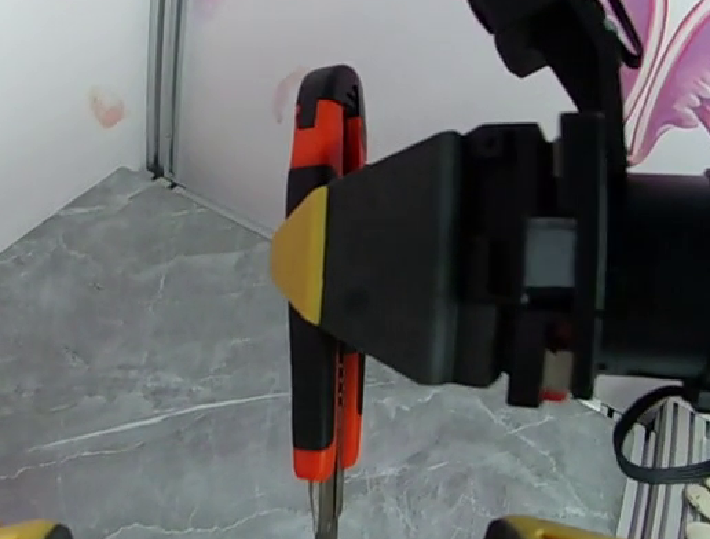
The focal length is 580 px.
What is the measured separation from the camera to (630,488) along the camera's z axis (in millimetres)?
510

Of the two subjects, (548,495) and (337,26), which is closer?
(548,495)

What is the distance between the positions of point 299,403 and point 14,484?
343 mm

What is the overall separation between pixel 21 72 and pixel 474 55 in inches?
17.42

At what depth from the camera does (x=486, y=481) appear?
0.49 meters

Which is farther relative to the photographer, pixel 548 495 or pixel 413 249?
pixel 548 495

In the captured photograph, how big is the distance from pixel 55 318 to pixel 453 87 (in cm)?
45.3

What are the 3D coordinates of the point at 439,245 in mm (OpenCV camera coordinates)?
(20, -6, 136)

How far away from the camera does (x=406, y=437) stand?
506 millimetres

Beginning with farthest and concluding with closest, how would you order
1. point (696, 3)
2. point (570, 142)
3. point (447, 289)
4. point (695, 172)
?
point (695, 172), point (696, 3), point (447, 289), point (570, 142)

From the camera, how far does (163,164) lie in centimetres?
73.9

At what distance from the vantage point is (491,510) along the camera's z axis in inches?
18.42

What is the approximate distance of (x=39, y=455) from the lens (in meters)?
0.40

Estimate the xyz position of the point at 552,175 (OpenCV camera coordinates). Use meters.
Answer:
(0.049, -0.023, 0.135)

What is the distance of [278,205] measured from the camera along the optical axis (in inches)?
28.36

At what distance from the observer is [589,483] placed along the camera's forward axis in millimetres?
508

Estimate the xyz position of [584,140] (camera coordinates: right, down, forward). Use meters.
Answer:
(0.050, -0.027, 0.115)

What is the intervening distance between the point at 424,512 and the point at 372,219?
38.1 cm

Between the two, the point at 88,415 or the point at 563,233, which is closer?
the point at 563,233

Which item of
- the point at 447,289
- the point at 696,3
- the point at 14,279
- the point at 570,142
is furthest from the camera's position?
the point at 14,279

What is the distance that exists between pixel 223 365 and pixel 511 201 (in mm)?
427

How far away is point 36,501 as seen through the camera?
14.73 inches

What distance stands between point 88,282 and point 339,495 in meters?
0.45
